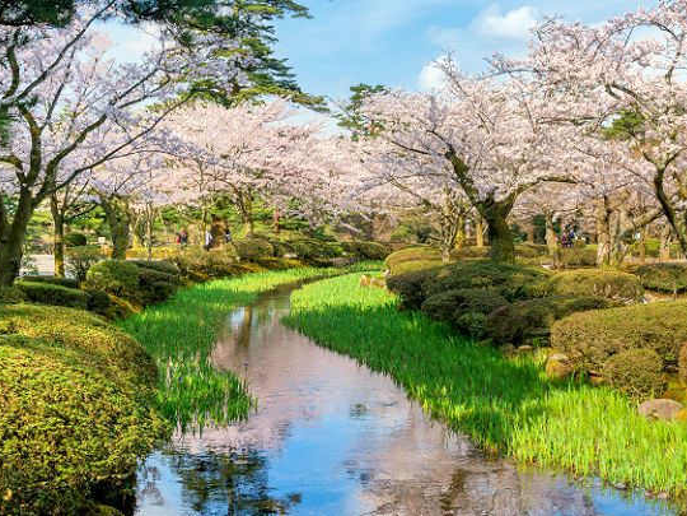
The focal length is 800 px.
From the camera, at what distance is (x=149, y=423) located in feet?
18.1

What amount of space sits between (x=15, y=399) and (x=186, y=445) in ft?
11.0

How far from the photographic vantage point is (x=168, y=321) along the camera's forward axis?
16344 millimetres

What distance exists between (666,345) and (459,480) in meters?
3.93

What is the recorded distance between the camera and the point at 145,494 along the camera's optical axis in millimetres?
6559

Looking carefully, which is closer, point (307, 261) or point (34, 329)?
point (34, 329)

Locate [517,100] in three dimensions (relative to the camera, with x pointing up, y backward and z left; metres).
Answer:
(3.83, -19.20, -4.21)

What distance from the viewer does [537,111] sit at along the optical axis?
717 inches

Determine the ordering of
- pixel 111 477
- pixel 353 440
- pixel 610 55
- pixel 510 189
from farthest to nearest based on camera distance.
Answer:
pixel 510 189 → pixel 610 55 → pixel 353 440 → pixel 111 477

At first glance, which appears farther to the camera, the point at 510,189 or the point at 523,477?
the point at 510,189

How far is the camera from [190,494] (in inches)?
258

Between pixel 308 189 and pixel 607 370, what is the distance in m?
30.0

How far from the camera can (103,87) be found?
49.8 ft

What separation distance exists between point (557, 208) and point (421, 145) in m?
16.1

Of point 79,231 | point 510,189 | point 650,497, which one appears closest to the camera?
point 650,497

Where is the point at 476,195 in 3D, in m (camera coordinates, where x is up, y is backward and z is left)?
(1.49, -18.89, -3.17)

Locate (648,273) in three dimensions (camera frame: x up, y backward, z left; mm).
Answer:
(-497, -25720, -9933)

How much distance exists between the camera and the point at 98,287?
18.1 m

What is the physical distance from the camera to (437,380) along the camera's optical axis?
10679mm

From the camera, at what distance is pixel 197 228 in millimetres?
51300

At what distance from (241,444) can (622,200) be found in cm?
2024

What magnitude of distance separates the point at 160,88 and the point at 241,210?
2218 centimetres

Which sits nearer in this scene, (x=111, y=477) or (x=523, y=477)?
(x=111, y=477)
